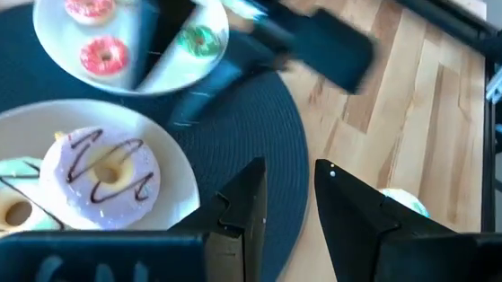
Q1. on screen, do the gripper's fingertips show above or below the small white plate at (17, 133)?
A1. Below.

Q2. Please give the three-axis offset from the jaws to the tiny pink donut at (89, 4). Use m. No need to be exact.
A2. Left by 0.21 m / up by 0.07 m / forward by 0.24 m.

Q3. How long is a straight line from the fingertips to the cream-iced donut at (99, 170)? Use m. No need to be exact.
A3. 0.17 m.

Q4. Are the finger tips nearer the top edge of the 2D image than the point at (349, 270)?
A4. Yes.

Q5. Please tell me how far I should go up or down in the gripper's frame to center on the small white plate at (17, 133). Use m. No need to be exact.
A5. Down by 0.03 m.

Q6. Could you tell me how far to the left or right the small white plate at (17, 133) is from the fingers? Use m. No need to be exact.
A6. Left by 0.22 m.

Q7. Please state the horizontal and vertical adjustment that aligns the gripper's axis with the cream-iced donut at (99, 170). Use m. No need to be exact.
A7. Left by 0.14 m / down by 0.05 m.

